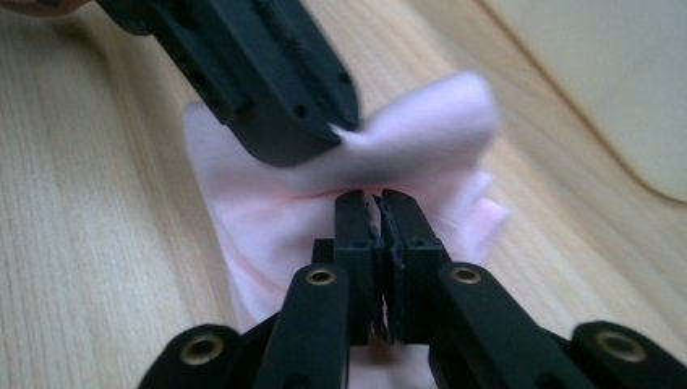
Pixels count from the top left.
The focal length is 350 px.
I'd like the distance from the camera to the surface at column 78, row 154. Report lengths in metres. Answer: 0.132
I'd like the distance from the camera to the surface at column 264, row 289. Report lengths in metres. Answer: 0.098
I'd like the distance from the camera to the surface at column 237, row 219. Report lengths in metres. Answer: 0.105
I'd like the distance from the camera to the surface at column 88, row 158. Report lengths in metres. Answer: 0.131
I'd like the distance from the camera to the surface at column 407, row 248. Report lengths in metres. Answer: 0.065
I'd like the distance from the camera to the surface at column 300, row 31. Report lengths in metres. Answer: 0.075
